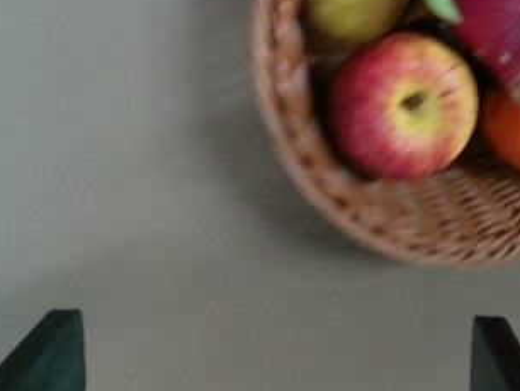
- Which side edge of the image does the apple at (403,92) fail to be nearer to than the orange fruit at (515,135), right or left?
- Right
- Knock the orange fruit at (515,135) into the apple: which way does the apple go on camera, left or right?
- Left
